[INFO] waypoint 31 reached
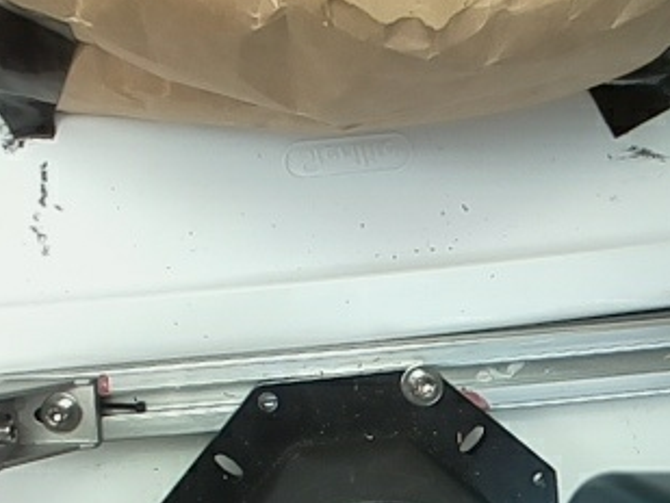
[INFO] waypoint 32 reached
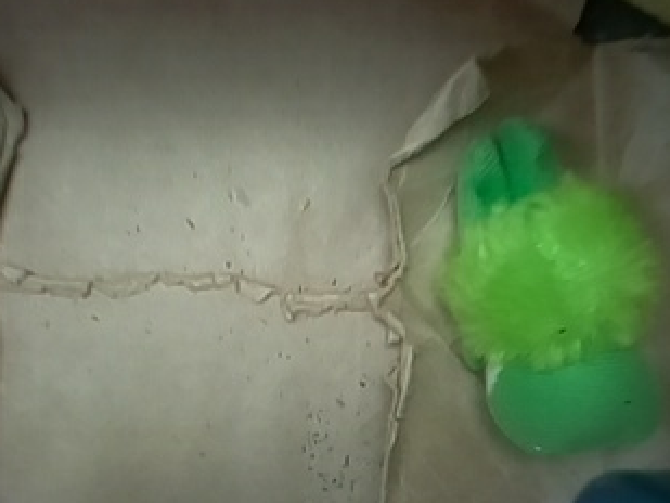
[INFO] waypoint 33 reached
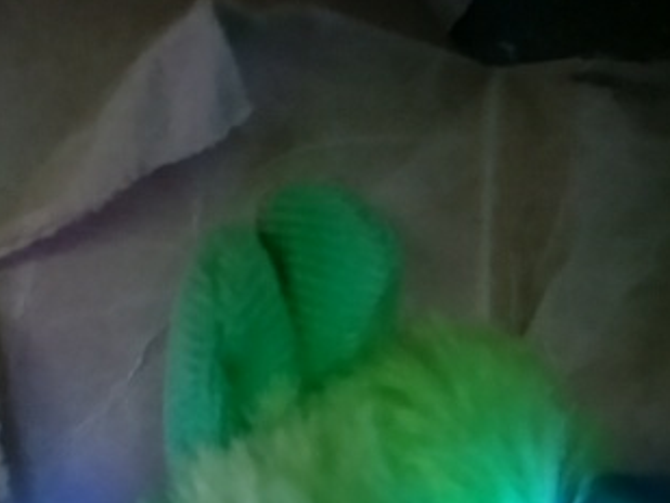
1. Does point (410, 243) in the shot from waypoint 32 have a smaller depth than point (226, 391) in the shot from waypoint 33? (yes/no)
no
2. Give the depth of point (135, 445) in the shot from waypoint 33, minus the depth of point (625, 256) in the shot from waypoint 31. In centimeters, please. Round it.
-25 centimetres
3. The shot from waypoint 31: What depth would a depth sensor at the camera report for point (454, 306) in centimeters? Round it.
approximately 31 centimetres
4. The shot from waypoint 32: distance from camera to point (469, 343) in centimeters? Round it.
approximately 17 centimetres
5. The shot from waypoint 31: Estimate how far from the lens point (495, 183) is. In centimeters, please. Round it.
approximately 32 centimetres
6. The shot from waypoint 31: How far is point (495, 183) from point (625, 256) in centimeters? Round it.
approximately 6 centimetres
